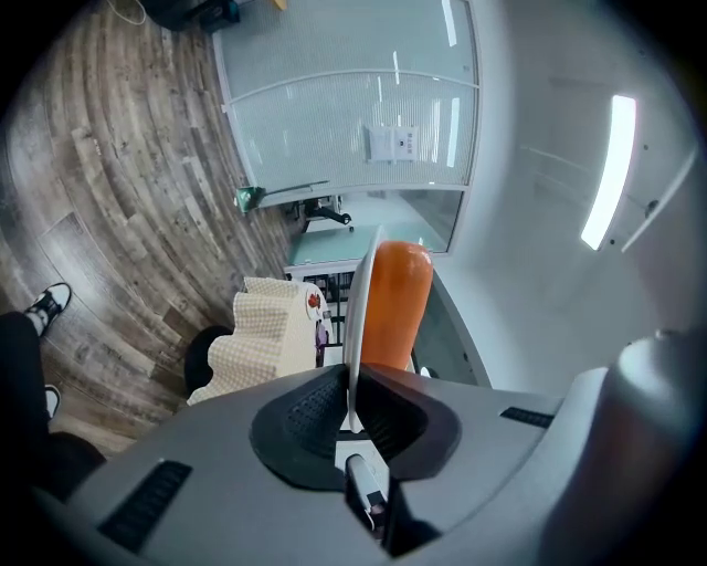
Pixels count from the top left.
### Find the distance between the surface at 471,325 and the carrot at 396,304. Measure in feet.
5.9 ft.

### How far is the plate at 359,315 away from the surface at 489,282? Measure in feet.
7.9 ft.

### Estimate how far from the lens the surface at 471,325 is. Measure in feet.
4.7 ft.

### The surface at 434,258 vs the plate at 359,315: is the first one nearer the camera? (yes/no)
No.

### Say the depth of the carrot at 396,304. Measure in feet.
0.3 ft.

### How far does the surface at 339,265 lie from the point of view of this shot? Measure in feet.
6.7 ft.

